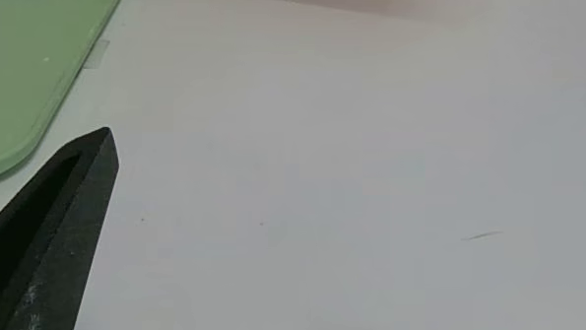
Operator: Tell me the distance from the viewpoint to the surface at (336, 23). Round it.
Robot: 42 cm
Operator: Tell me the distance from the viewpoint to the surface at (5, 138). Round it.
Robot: 27 cm
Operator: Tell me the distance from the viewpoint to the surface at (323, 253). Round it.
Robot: 25 cm
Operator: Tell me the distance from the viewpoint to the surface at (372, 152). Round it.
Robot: 30 cm
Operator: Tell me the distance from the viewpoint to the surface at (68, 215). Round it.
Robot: 10 cm
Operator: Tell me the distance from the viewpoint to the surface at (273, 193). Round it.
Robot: 27 cm
